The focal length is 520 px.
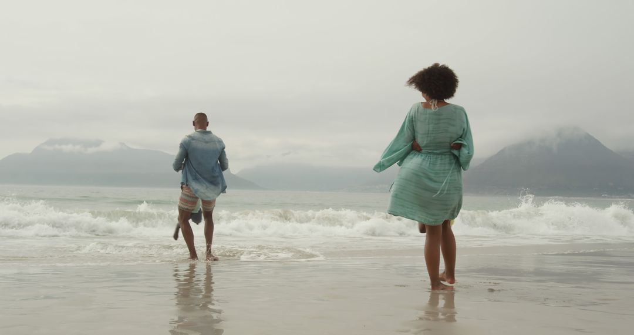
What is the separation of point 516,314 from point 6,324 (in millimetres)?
2902

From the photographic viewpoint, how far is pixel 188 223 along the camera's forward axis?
21.8ft

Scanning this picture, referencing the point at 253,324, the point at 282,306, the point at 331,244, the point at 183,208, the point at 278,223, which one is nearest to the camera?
the point at 253,324

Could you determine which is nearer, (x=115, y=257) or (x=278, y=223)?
(x=115, y=257)

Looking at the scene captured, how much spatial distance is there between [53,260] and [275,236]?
232 inches

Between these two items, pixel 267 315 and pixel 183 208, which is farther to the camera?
pixel 183 208

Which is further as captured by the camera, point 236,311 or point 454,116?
point 454,116

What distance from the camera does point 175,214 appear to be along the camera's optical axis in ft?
46.0

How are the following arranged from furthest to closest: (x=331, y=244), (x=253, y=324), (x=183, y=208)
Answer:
(x=331, y=244)
(x=183, y=208)
(x=253, y=324)

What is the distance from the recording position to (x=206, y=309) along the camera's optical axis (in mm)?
3240

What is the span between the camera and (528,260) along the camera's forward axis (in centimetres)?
693

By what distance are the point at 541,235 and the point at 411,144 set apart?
11.5 meters

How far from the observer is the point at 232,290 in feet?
13.2

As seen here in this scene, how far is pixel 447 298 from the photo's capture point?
3.73 m

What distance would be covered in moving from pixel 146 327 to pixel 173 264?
3.21 m

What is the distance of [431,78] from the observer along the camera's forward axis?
13.6ft

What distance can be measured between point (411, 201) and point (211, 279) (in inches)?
75.2

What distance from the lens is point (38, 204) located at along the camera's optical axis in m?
14.1

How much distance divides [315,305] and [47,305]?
1711 mm

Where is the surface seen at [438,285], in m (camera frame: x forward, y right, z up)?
(4.10, 0.95, -0.93)

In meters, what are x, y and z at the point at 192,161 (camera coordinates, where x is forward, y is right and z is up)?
(6.43, -1.53, 0.07)

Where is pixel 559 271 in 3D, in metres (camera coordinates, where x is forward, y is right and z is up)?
(5.66, 2.64, -1.13)

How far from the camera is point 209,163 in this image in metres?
6.46
